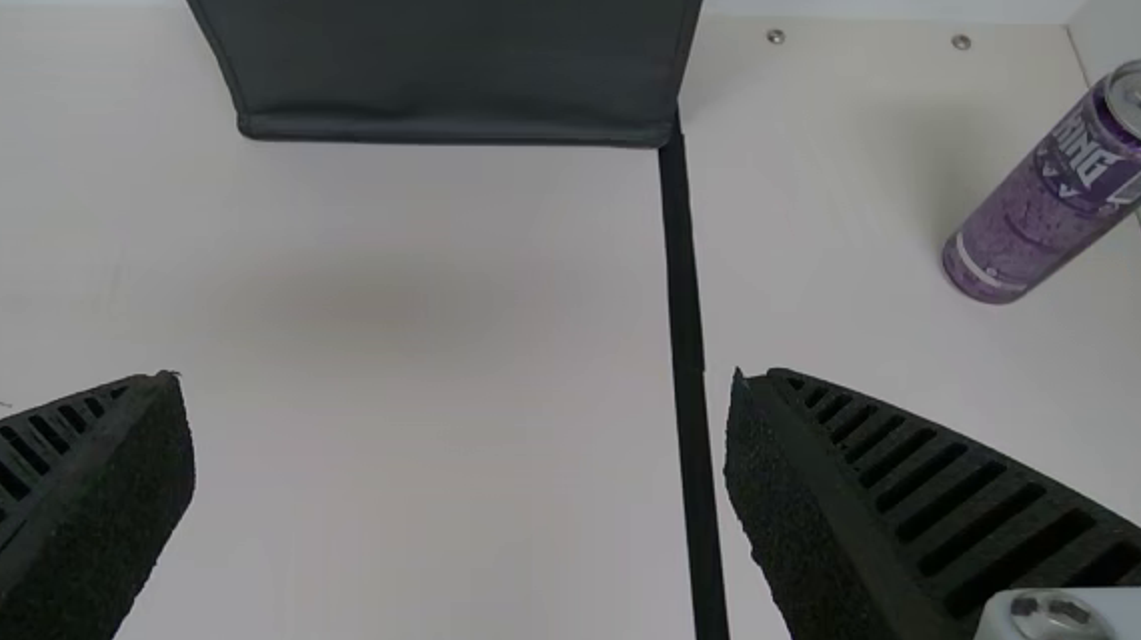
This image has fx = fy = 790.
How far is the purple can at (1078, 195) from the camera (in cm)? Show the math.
True size ≈ 5.6 cm
Edge pixels: (1033, 152), (1111, 227)
Size in the image = √((1111 − 1033)² + (227 − 152)²) = 108 px
Depth = focal length × true size / size in the image = 790 × 5.6 / 108 = 41.0 cm
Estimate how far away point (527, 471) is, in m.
0.445
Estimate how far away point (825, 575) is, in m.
0.082
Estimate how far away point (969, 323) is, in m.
0.491
